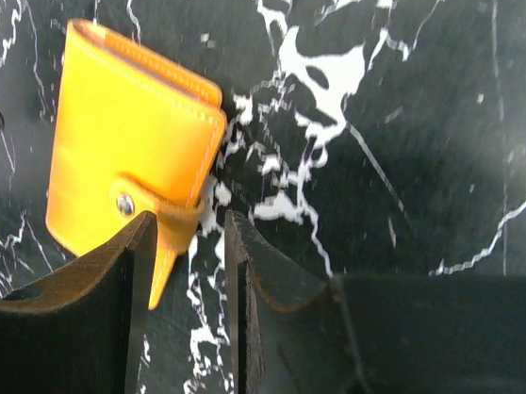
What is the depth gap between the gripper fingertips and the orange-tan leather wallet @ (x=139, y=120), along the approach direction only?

Roughly 3 cm

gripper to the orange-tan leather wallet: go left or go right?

Left

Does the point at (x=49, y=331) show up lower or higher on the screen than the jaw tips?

Lower

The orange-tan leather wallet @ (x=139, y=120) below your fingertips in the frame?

No

